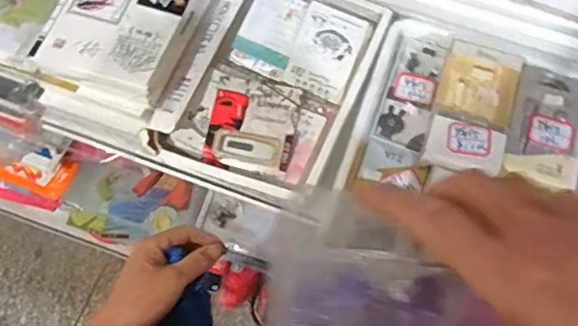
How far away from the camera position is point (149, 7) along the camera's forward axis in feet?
1.955

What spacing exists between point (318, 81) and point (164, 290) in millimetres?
306

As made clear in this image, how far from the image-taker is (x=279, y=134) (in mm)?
618

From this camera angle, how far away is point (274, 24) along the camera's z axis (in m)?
0.657

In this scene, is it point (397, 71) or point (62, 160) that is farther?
point (62, 160)

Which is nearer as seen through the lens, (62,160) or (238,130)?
(238,130)

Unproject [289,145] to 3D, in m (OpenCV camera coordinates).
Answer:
(0.000, -0.020, 0.615)

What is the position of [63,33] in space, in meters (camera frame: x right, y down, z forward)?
(-0.243, -0.139, 0.582)

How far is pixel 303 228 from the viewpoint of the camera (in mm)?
606

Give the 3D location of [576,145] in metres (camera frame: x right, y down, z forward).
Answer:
(0.323, -0.020, 0.596)

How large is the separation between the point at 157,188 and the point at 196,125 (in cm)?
35.0

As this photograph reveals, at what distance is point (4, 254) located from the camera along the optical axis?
1437mm

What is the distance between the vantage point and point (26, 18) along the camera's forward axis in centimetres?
70.6

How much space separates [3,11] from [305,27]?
406mm

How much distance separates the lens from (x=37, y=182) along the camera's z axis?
38.11 inches

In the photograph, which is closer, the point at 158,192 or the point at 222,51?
the point at 222,51

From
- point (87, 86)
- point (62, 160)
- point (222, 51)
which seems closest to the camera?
point (87, 86)

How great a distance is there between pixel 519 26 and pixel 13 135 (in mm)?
682

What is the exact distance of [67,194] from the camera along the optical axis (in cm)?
94.5

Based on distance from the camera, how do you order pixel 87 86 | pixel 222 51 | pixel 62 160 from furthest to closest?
pixel 62 160 > pixel 222 51 > pixel 87 86

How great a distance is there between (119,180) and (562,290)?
855 mm

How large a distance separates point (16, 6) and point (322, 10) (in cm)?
40.5

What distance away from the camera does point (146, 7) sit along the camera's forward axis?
596mm
